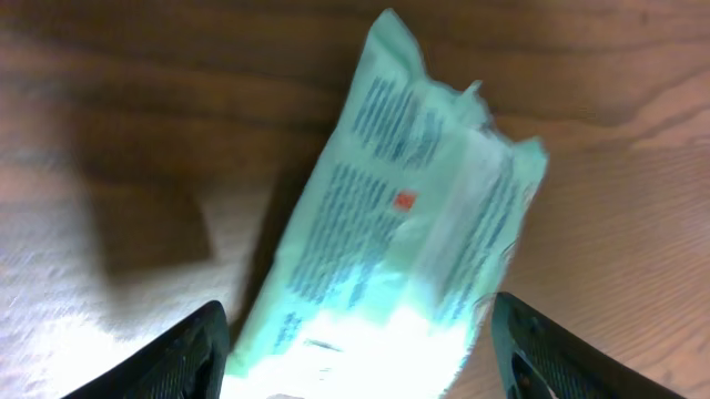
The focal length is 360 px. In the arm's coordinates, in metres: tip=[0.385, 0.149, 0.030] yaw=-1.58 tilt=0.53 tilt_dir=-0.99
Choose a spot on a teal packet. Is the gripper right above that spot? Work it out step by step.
Teal packet: at (395, 251)
Going straight down, the gripper lands at: (332, 310)
Gap right in the image: about 0.019 m
Gap up in the image: about 0.017 m
Image right, in the arm's axes = (cos(yaw), sin(yaw)) = (cos(-1.58), sin(-1.58)) = (-0.009, -1.000)
Image up, in the arm's axes = (-sin(yaw), cos(yaw)) = (1.000, -0.009)
Move = gap right * image right + gap up * image up = 0.019 * (-0.009, -1.000) + 0.017 * (1.000, -0.009) = (0.017, -0.019) m
Goal = tip + move = (0.385, 0.149) + (0.017, -0.019) = (0.402, 0.130) m
Distance to move = sqrt(0.017^2 + (-0.019)^2) = 0.025 m
Lined up (within 0.02 m)? 0.025 >= 0.02, so no
